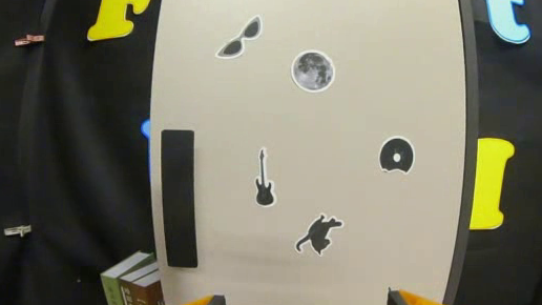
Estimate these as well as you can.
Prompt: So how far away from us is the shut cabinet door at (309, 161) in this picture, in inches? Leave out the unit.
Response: 13.7

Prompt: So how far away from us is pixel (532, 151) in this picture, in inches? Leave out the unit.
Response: 33.0

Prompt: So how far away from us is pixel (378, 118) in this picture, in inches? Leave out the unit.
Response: 13.8

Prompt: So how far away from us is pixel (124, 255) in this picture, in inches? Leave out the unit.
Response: 38.4

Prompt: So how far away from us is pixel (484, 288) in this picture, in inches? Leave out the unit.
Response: 35.8

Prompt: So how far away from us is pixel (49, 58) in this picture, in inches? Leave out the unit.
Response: 37.1

